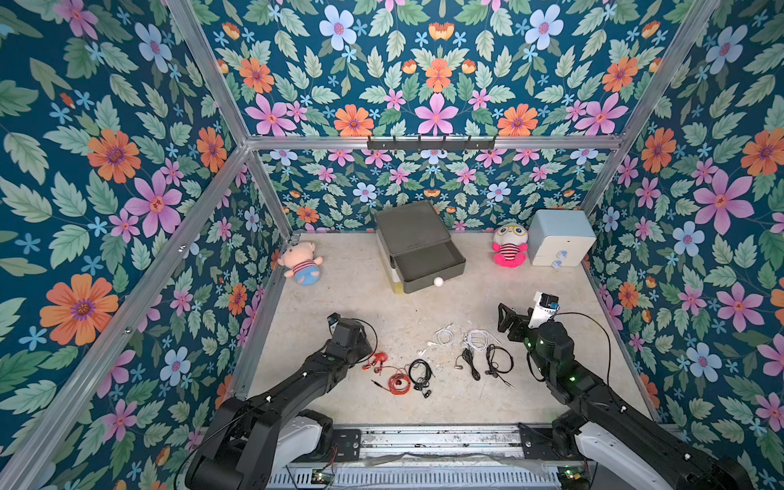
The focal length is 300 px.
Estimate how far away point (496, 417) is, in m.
0.805
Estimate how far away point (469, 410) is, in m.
0.809
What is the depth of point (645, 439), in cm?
48.3
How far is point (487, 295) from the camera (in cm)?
103.9
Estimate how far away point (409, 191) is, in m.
1.112
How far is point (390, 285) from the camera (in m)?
1.055
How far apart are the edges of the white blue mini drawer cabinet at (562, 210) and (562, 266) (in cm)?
20.0
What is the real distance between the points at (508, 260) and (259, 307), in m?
0.914
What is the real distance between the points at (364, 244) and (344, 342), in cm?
55.6
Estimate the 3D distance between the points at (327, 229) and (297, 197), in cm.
18.4
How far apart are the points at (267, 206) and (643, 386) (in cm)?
138.7
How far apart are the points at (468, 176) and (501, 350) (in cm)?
60.1
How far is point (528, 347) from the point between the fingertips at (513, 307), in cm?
14.3
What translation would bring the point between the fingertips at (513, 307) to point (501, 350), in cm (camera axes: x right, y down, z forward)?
-1.0, 14.5, 8.3
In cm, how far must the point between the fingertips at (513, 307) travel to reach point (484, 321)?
17.3
